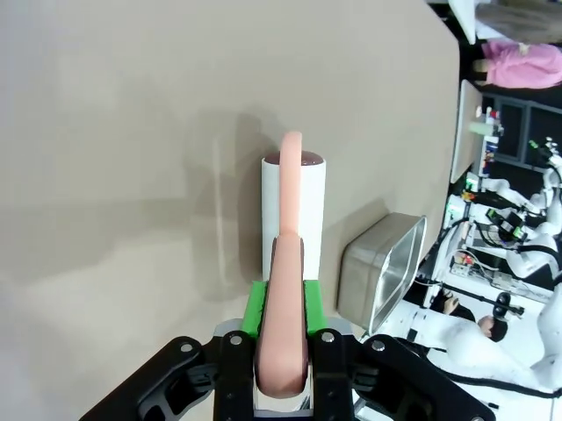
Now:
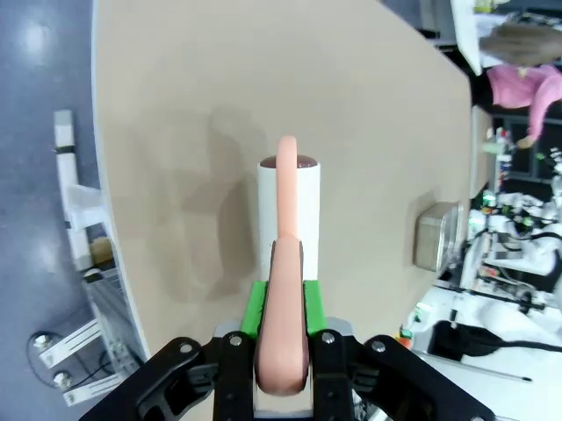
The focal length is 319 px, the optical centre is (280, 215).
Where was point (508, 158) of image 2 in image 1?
[496, 139]
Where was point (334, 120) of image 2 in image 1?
[25, 109]
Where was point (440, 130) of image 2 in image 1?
[405, 104]
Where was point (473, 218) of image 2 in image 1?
[452, 205]
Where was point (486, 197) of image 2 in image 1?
[469, 180]
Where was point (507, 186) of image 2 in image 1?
[492, 168]
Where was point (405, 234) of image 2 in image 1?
hidden
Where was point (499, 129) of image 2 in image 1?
[489, 108]
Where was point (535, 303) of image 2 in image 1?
[513, 305]
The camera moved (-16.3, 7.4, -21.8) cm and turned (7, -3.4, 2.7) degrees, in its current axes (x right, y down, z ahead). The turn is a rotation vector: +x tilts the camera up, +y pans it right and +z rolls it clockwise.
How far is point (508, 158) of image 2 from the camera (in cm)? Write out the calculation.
Same point in image 1: (496, 139)
Lens distortion: too large to triangulate
Estimated depth ≈ 361.4 cm
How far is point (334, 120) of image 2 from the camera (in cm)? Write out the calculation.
Same point in image 1: (25, 109)
Lens distortion: too large to triangulate
Estimated depth ≈ 33.0 cm
